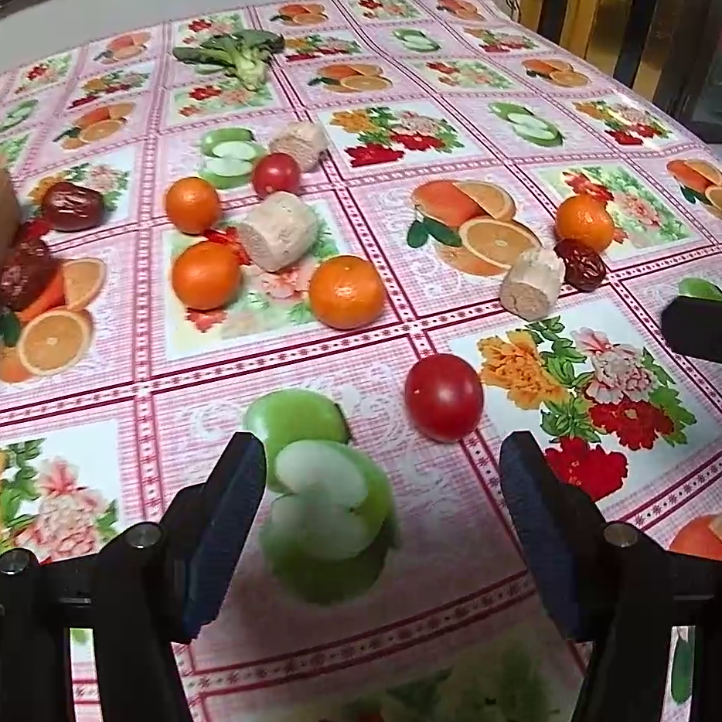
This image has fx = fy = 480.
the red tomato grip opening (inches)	1.1
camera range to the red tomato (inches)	6.5
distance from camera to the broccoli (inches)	16.0
